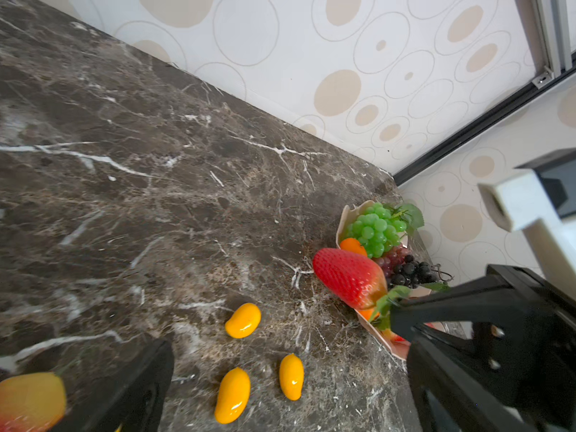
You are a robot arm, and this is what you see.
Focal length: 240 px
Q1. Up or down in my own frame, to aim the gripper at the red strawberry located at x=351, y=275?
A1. Shift down.

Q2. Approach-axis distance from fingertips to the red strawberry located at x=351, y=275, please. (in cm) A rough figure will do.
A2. Around 8 cm to go.

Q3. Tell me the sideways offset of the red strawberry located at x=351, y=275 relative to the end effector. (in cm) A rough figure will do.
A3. My estimate is 5 cm right.

